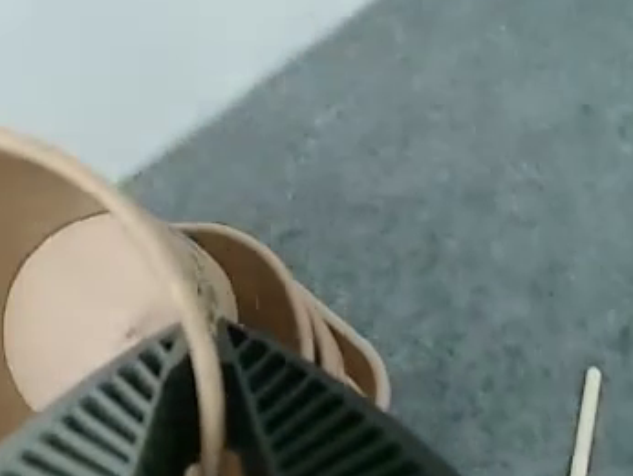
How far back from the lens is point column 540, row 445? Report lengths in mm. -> About 309 mm from the camera.
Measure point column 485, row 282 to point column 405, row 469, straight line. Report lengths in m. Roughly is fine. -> roughly 0.24 m
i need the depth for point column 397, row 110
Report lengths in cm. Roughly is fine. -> 36 cm or so.
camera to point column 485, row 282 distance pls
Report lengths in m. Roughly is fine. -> About 0.33 m from the camera.
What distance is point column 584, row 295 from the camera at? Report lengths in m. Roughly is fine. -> Point column 584, row 295 sits about 0.33 m away.
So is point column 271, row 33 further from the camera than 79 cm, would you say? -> No.
